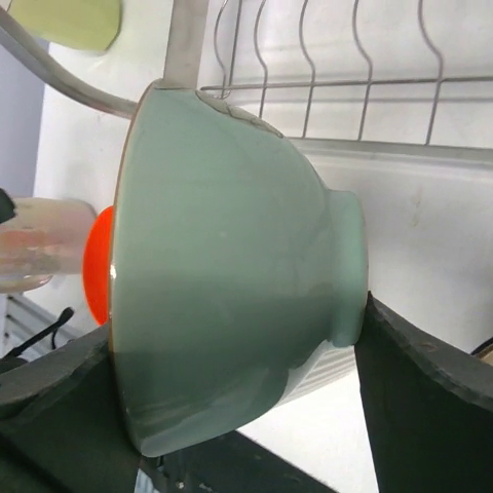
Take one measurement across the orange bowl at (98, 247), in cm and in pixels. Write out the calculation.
Actual size ≈ 9.3 cm
Edges: (94, 317), (98, 215)
Size in the image = √((98 − 94)² + (317 − 215)²) = 102 px
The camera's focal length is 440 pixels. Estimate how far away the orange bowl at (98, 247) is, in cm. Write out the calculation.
Distance = focal length × actual size / size in the image = 440 × 9.3 / 102 = 40.1 cm
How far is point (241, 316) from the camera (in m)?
0.10
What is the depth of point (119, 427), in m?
0.10
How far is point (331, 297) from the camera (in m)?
0.12
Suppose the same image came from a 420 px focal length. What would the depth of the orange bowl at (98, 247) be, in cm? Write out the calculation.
Distance = focal length × actual size / size in the image = 420 × 9.3 / 102 = 38.3 cm
